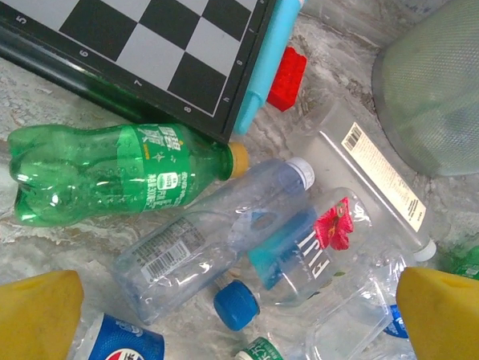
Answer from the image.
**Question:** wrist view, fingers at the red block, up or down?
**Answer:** Head up to aim at the red block.

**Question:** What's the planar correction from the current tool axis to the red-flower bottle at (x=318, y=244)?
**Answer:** Go 6.6 centimetres to the right and 9.5 centimetres down.

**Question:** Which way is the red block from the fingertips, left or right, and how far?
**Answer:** Something like 5.0 centimetres to the right.

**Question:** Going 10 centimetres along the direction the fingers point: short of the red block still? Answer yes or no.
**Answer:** Yes

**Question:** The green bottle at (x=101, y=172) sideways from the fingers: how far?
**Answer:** Should be 7.9 centimetres to the left.

